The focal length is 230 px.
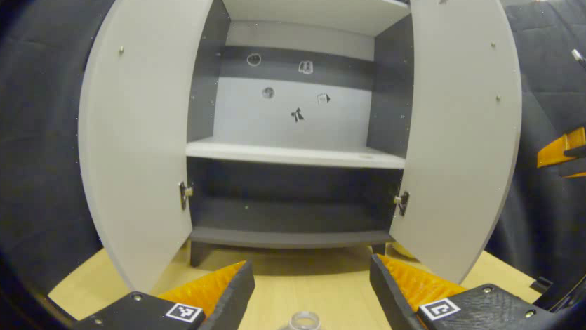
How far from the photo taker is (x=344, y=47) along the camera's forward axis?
2.110 ft

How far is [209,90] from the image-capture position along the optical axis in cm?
54.9

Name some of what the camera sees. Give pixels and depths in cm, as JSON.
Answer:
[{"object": "table", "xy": [304, 288], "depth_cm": 44.5}]

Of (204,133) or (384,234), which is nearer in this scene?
(384,234)

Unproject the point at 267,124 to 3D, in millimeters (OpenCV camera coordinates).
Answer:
(-80, -142, 685)

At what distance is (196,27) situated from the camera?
332 mm

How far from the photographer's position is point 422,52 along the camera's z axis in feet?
1.252

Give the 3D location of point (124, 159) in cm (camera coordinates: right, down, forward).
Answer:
(-19.8, -0.3, 20.9)

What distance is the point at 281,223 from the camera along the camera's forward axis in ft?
1.734

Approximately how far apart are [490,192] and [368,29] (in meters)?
0.668

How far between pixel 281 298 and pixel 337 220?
0.862ft

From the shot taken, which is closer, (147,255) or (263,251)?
(147,255)

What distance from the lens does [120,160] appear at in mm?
201

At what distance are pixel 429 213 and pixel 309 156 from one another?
267mm

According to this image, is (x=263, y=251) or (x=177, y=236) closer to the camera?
(x=177, y=236)

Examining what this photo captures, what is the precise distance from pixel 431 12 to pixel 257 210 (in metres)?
0.707

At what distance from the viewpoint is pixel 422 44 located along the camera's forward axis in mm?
376

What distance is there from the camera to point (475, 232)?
23.9 cm
